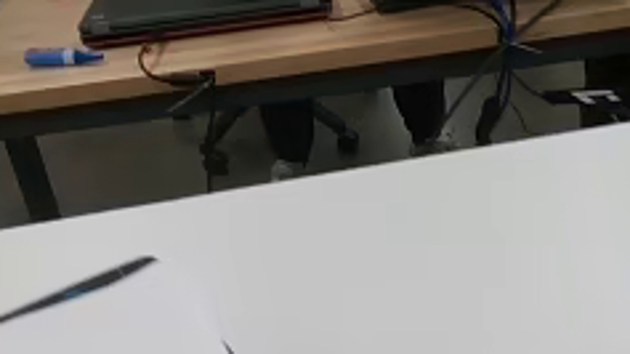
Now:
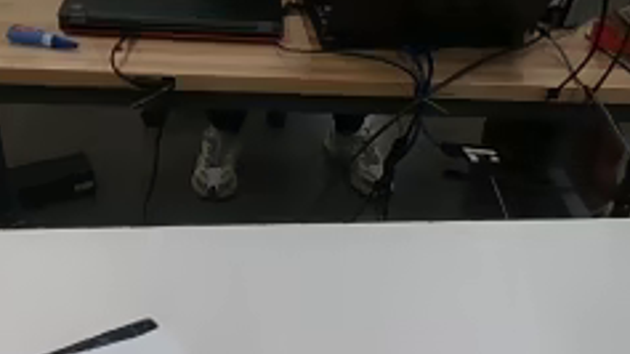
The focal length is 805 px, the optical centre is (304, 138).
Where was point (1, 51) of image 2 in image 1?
[20, 77]
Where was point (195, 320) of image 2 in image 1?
[249, 296]
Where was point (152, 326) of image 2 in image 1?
[147, 261]
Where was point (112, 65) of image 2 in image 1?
[142, 68]
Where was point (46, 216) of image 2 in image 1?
hidden
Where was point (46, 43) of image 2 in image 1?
[69, 61]
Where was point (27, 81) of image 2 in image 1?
[52, 103]
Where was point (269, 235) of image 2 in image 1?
[339, 182]
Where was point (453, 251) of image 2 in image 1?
[596, 163]
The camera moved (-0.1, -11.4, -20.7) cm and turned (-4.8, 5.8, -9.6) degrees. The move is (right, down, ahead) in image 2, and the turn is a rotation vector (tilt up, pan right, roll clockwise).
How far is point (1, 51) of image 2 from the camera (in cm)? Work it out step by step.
In image 1: (20, 77)
Lens distortion: small
Without the rotation = (20, 77) rotated by (4.8, -5.8, 9.6) degrees = (-58, -52)
Parallax in y = -52 - 51 = -103 px
Pixels from centre = -52 - 138 = -190 px
Depth = (focal length × move down - pixels from centre × move ahead) / parallax = (805 × (-11.4) - (-190) × (-20.7)) / (-103) = (-9177 - 3933) / (-103) = -13110 / (-103) = 127.3 cm
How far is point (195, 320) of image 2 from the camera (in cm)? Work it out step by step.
In image 1: (249, 296)
Lens distortion: small
Without the rotation = (249, 296) rotated by (4.8, -5.8, 9.6) degrees = (148, 211)
Parallax in y = 211 - 320 = -109 px
Pixels from centre = 211 - 138 = 73 px
Depth = (focal length × move down - pixels from centre × move ahead) / parallax = (805 × (-11.4) - 73 × (-20.7)) / (-109) = (-9177 - (-1511.1)) / (-109) = -7665.9 / (-109) = 70.3 cm
